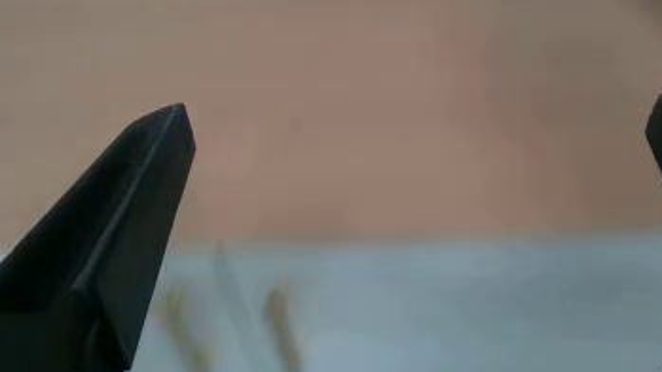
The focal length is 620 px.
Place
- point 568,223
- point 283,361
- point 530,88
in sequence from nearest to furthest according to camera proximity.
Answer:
point 568,223 → point 530,88 → point 283,361

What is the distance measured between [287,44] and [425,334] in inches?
11.34

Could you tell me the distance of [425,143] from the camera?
1.458 ft

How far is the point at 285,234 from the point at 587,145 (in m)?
0.228

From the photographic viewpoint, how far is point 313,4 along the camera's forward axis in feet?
1.887

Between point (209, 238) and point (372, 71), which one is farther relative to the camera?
point (372, 71)

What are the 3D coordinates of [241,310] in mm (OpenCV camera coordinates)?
(-70, 100, 514)

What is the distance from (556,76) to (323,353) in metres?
0.331

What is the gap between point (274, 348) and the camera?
580mm

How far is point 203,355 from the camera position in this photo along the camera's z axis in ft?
1.943

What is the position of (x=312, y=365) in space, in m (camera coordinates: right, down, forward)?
(-0.016, 0.175, 0.618)

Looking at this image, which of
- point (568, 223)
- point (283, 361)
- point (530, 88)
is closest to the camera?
point (568, 223)

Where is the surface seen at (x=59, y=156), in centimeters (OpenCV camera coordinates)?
(-19.5, -2.2, 46.0)

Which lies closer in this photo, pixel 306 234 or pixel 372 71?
pixel 306 234

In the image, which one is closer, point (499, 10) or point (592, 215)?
point (592, 215)

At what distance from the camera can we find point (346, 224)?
1.313ft

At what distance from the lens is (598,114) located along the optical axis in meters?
0.456

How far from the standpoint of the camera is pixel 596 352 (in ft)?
1.969

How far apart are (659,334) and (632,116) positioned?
0.243 meters

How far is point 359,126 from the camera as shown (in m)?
0.460

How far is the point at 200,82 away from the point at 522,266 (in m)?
0.295

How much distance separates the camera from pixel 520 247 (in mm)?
432

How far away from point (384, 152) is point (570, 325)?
257mm
